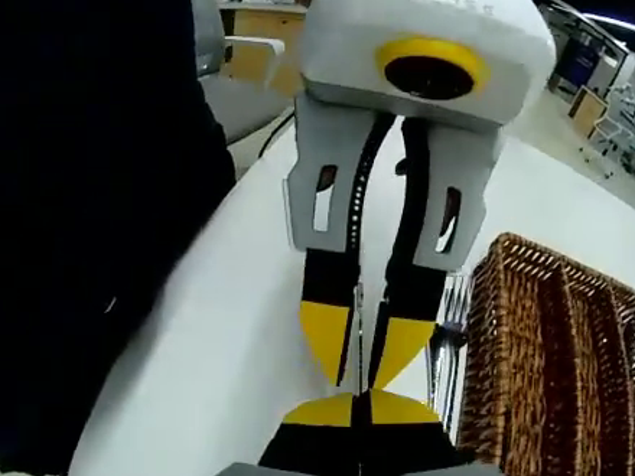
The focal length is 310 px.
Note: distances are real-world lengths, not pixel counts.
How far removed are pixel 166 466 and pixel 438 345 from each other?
225mm

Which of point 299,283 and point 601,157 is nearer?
point 299,283

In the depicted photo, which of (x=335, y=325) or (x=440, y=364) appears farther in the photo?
(x=440, y=364)

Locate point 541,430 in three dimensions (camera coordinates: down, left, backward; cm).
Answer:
(15.6, -17.7, -15.9)

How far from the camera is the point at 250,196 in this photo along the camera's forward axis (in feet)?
1.026

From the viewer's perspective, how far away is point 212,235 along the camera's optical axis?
0.901ft

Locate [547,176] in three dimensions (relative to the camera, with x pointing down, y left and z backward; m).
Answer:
(-0.122, -0.415, -0.434)

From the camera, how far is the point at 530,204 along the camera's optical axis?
36.5cm

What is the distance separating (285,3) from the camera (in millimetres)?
1507

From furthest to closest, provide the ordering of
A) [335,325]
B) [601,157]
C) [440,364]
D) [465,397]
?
[601,157]
[440,364]
[465,397]
[335,325]

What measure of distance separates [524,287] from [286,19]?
1.960m

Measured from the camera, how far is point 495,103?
62 millimetres

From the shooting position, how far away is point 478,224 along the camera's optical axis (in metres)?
0.109

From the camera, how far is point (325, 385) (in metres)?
0.194

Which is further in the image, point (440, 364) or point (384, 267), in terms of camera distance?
point (384, 267)

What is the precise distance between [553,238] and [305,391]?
36.8 cm

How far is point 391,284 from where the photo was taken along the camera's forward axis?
0.394ft

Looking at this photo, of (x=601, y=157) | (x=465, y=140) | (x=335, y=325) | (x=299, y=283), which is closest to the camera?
(x=465, y=140)

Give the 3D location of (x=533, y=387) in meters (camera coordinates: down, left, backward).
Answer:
(0.126, -0.179, -0.186)

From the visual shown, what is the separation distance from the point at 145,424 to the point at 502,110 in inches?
10.04

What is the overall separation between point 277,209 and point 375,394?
8.97 inches

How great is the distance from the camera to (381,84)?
0.230ft

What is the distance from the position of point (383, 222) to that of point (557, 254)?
18.5 centimetres
